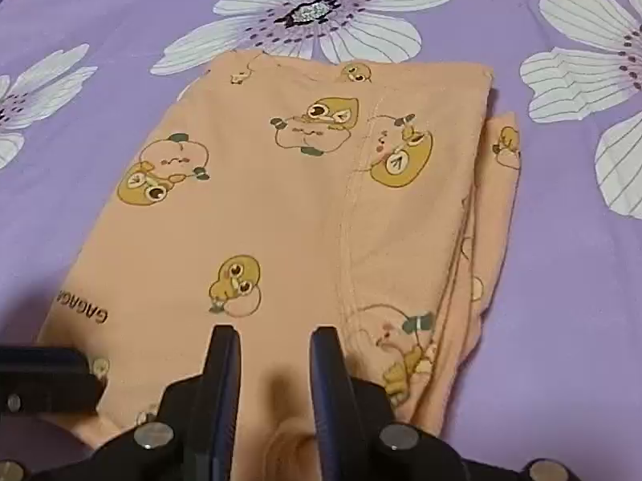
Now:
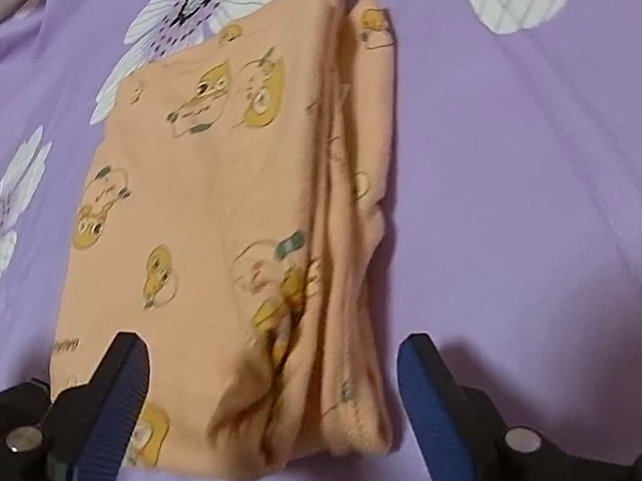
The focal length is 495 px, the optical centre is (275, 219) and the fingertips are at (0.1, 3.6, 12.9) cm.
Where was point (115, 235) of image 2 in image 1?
[178, 211]
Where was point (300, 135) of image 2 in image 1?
[453, 224]
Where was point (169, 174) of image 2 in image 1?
[266, 181]
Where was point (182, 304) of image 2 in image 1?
[265, 325]
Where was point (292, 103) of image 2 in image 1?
[445, 186]
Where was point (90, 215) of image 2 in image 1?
[150, 174]
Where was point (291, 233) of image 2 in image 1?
[424, 313]
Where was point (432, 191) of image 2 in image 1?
[522, 322]
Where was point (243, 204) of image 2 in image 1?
[370, 259]
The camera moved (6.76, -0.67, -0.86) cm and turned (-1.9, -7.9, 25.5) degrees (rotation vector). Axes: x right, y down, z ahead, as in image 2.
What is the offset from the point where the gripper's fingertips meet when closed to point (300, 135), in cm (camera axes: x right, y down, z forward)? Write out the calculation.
Match in image 1: (453, 224)
Lens distortion: small
With the camera's turn undone = (453, 224) rotated by (1.9, 7.9, -25.5) degrees = (513, 110)
Shift in x = 513 - 300 = 213 px
Pixels from centre = 513 - 275 = 238 px
Depth = (focal length · move right - pixels from centre · move ahead) / shift = (495 · 6.76 - 238 · (-0.86)) / 213 = (3346.2 - (-204.68)) / 213 = 3550.88 / 213 = 16.7 cm
Right of the camera = (x - centre x) · depth / focal length = (300 - 275) · 16.7 / 495 = 0.8 cm
Down from the camera = (y - centre y) · depth / focal length = (135 - 219) · 16.7 / 495 = -2.8 cm
Offset = (right, down, depth) - fingertips = (0.8, -2.8, 16.7) - (0.1, 3.6, 12.9) = (0.7, -6.4, 3.8) cm
Between the fingers? no
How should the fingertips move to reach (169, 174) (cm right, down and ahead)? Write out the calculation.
Match in image 1: (266, 181)
Lens distortion: small
With the camera's turn undone = (266, 181) rotated by (1.9, 7.9, -25.5) degrees = (313, 157)
Shift in x = 313 - 169 = 144 px
Pixels from centre = 313 - 275 = 38 px
Depth = (focal length · move right - pixels from centre · move ahead) / shift = (495 · 6.76 - 38 · (-0.86)) / 144 = (3346.2 - (-32.68)) / 144 = 3378.88 / 144 = 23.5 cm
Right of the camera = (x - centre x) · depth / focal length = (169 - 275) · 23.5 / 495 = -5.0 cm
Down from the camera = (y - centre y) · depth / focal length = (174 - 219) · 23.5 / 495 = -2.1 cm
Offset = (right, down, depth) - fingertips = (-5.0, -2.1, 23.5) - (0.1, 3.6, 12.9) = (-5.1, -5.7, 10.6) cm
Between the fingers? no
